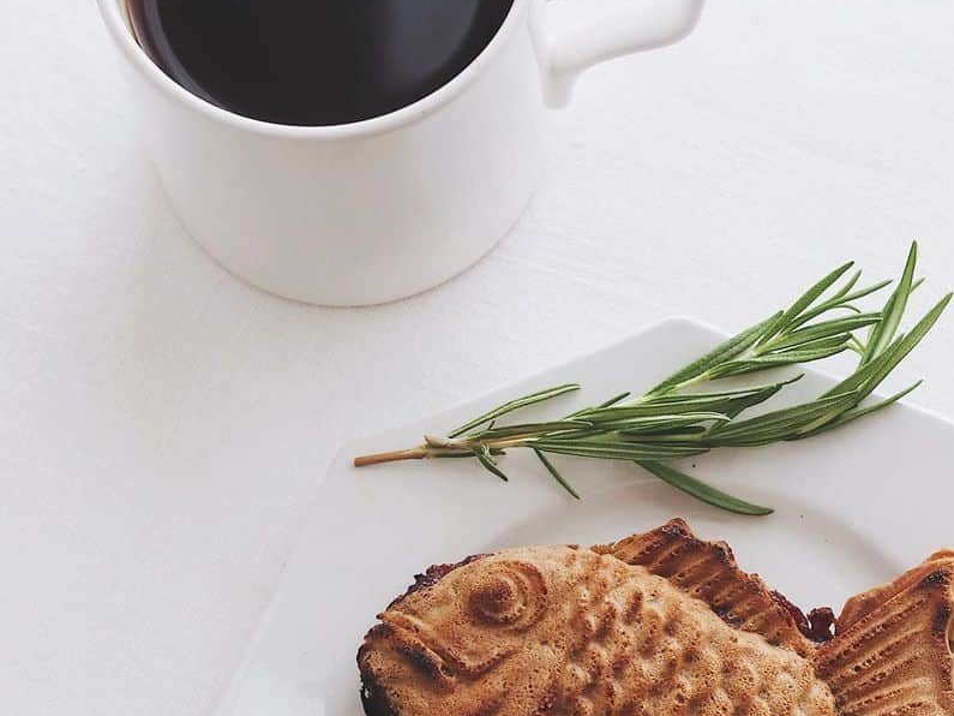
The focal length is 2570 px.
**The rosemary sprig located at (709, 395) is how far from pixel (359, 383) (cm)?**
8.6 cm

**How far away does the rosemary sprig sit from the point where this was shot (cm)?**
57.3 cm

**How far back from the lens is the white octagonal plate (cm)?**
58.2 cm

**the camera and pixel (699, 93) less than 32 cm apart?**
no

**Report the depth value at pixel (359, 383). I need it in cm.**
60.1 cm

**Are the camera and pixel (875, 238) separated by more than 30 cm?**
yes

